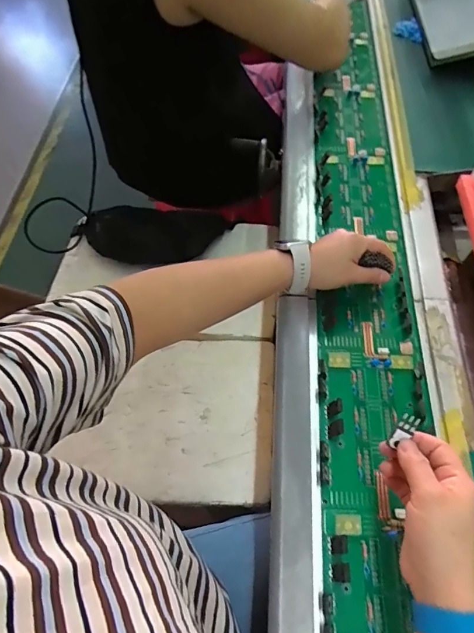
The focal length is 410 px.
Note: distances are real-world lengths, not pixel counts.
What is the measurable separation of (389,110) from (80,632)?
2.619 ft

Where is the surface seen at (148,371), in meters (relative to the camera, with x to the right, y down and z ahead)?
(-0.152, 0.098, 0.731)

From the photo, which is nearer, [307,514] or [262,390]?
[307,514]

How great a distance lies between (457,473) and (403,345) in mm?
207

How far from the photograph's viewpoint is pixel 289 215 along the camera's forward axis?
582mm

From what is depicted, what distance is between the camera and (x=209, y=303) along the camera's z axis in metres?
0.434

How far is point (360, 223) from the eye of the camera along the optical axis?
59.4 cm

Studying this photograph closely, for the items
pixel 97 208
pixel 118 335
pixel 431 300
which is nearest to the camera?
pixel 118 335

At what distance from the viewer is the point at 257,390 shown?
0.693 metres

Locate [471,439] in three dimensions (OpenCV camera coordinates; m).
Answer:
(0.244, 0.128, 0.409)

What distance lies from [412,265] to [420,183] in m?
0.159

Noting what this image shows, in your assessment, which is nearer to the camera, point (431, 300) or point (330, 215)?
point (431, 300)

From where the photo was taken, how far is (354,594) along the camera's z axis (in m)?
0.355

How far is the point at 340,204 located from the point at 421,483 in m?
0.434

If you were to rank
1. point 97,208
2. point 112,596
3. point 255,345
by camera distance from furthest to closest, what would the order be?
point 97,208, point 255,345, point 112,596

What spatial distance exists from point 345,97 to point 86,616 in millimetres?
803

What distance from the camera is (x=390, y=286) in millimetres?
528

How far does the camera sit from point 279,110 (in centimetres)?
94.7

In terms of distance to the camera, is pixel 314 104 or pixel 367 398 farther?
pixel 314 104

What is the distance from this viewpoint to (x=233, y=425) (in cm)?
66.9

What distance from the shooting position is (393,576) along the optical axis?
35.8 cm

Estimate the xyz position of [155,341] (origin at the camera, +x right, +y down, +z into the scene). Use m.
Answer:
(-0.084, 0.027, 0.441)

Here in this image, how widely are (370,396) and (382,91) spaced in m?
0.589
